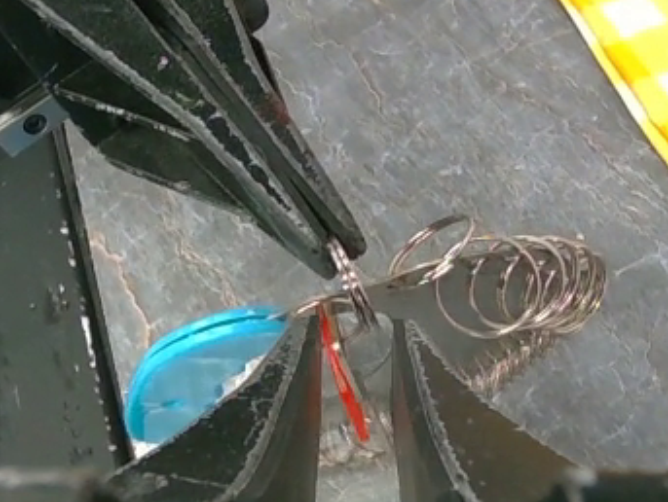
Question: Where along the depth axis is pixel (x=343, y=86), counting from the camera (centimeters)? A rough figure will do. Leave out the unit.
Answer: 39

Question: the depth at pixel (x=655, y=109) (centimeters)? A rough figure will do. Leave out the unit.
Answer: 34

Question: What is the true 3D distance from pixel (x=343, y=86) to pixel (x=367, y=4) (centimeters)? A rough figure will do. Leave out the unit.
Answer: 5

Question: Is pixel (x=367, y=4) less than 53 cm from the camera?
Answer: yes

